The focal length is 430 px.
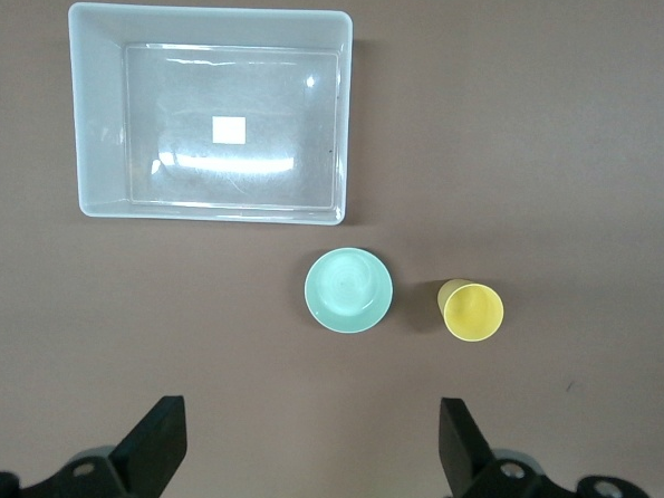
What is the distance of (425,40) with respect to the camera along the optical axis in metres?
0.583

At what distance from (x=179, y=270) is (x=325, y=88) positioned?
0.330 metres

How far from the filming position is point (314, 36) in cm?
54.9

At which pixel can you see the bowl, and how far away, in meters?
(347, 290), 0.629 meters

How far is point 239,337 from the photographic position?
2.111 ft

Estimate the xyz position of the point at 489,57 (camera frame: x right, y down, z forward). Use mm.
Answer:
(213, -259, 585)

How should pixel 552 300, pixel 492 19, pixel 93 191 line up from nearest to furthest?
pixel 93 191 < pixel 492 19 < pixel 552 300

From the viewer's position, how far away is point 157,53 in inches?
23.17

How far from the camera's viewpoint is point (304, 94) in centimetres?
59.4

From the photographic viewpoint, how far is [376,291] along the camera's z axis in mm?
621

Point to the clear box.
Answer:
(99,122)

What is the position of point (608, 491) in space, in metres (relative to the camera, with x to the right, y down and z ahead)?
(0.061, 0.053, 0.092)

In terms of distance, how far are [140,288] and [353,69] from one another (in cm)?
43.4

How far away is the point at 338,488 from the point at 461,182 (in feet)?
1.670

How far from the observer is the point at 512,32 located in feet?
1.903

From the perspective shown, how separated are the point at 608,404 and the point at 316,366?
1.495ft

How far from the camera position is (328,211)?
614 millimetres

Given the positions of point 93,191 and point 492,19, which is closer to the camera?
point 93,191

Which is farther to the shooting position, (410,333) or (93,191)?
(410,333)

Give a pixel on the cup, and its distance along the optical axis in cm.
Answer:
(470, 309), 59.9 cm
